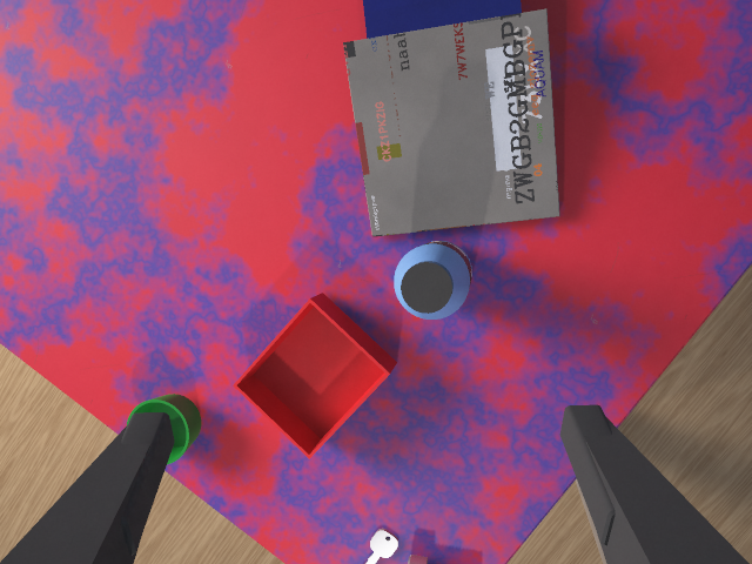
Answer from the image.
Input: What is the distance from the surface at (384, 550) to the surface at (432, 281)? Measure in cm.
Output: around 25 cm
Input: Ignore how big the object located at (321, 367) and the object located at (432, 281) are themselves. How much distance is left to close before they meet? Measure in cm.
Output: around 5 cm
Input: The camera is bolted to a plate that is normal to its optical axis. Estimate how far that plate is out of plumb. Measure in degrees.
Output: around 79°
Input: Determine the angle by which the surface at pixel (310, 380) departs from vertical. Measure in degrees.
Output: around 90°
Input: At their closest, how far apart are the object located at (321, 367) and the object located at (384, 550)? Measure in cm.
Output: around 8 cm
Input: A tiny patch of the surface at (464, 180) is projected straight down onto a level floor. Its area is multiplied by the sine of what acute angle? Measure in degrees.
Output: around 77°
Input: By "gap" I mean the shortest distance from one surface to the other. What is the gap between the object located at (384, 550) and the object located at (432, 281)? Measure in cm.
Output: around 18 cm
